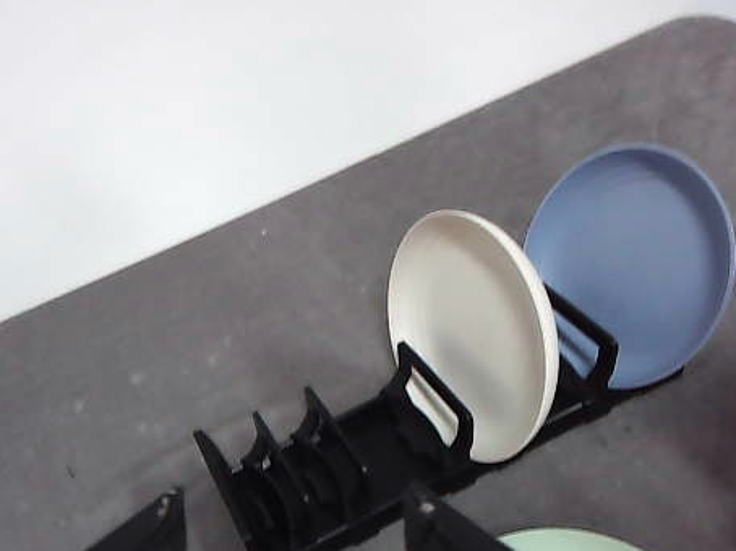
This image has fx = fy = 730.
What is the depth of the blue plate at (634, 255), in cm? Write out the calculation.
Real size ≈ 18.4 cm
Opposite edges: (583, 159), (701, 348)
Size in the image = sqrt((701 - 583)^2 + (348 - 159)^2) = 223 px
Depth = focal length * real size / size in the image = 730 * 18.4 / 223 = 60.2 cm
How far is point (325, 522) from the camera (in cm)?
59.1
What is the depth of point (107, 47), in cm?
75.0
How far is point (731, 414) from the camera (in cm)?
60.4
